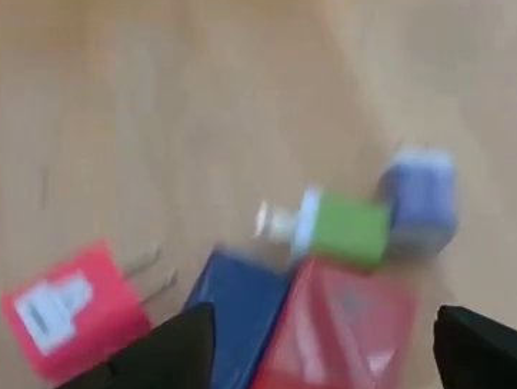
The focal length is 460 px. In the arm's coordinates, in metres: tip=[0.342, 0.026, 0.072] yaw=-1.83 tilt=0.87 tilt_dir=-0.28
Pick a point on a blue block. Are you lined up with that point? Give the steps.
Blue block: at (240, 332)
Spot straight below the gripper: (307, 368)
Gap right in the picture ≈ -0.022 m
Gap up in the picture ≈ 0.014 m
Picture right, in the arm's axes = (cos(yaw), sin(yaw)) = (cos(-1.83), sin(-1.83)) = (-0.256, -0.967)
Picture up, in the arm's axes = (-sin(yaw), cos(yaw)) = (0.967, -0.256)
Move = gap right · picture right + gap up · picture up = -0.022 · (-0.256, -0.967) + 0.014 · (0.967, -0.256) = (0.019, 0.018) m
Goal = tip + move = (0.342, 0.026) + (0.019, 0.018) = (0.361, 0.044) m
Length of the move = √(0.019² + 0.018²) = 0.026 m
Lined up (within 0.02 m)? 0.026 ≥ 0.02, so no
